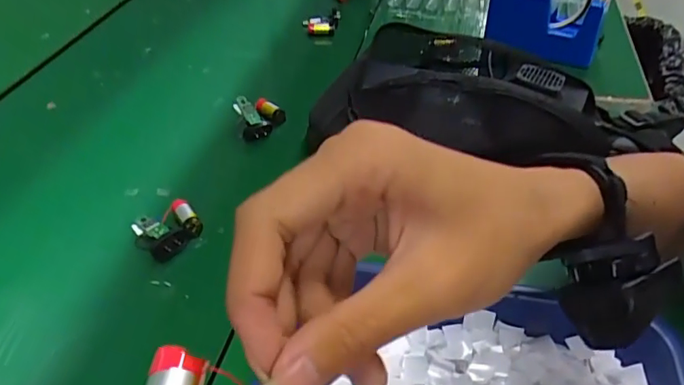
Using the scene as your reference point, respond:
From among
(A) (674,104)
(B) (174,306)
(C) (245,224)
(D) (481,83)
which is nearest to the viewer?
(C) (245,224)

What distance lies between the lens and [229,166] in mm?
566

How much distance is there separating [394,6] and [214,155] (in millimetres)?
360

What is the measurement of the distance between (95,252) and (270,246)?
0.34m

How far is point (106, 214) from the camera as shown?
459mm

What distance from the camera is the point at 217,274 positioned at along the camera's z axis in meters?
0.42

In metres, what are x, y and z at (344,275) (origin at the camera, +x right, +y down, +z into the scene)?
(0.001, 0.033, 0.198)

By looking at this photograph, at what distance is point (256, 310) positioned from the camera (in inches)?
5.67

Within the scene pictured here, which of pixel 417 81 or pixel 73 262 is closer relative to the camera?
pixel 73 262

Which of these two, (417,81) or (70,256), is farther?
(417,81)

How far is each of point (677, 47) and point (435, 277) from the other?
3.725 ft

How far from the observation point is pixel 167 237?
41.6 centimetres

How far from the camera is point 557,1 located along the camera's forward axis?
617 mm

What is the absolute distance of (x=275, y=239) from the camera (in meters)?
0.15

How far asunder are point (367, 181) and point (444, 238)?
0.102 ft

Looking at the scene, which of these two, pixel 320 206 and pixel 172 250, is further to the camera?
pixel 172 250

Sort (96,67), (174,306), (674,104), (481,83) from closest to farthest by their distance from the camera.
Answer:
(174,306), (481,83), (96,67), (674,104)

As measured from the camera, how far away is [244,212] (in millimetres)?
152

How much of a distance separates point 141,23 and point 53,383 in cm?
50.7

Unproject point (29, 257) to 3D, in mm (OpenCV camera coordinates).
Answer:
(-264, 55, 422)

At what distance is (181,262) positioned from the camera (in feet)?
1.36

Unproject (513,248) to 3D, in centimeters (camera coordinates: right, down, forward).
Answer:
(5.8, 1.9, 16.9)

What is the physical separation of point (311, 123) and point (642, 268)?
335 millimetres
